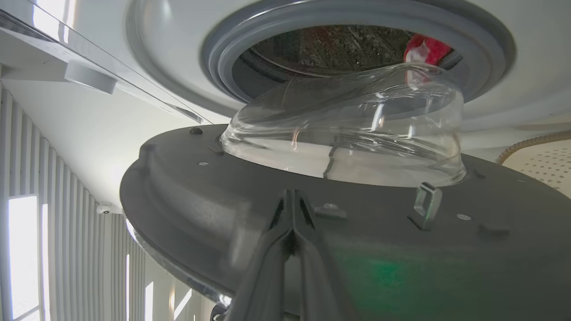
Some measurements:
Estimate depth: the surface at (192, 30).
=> 17.7cm
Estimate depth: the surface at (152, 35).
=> 18.5cm
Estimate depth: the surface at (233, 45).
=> 19.0cm
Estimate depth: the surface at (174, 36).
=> 18.8cm
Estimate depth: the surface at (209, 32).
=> 17.9cm
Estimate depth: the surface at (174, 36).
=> 18.6cm
